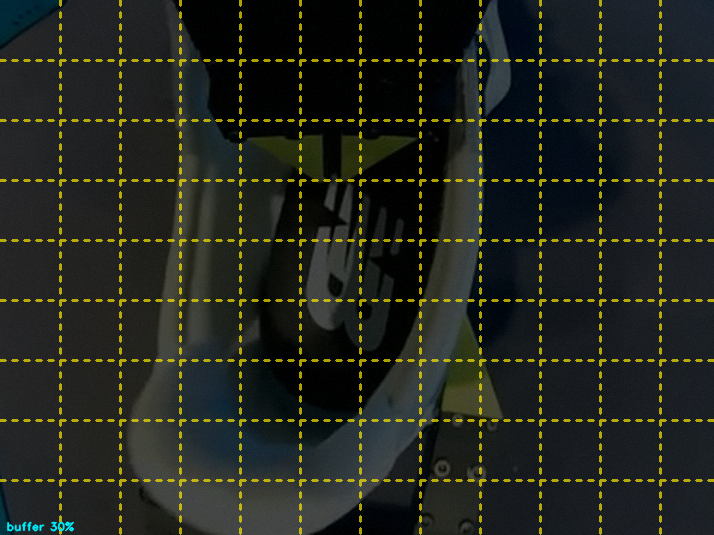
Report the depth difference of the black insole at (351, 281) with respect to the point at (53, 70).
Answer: -9.9cm
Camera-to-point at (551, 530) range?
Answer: 14.1cm
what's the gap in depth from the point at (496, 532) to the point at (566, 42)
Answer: 2.8cm
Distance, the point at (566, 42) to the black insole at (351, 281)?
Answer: 18.4cm
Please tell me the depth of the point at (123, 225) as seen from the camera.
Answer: 19.2cm
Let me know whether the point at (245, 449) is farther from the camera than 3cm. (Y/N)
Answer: Y
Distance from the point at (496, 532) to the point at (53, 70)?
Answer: 43.8cm
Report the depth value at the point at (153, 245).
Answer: 18.7cm
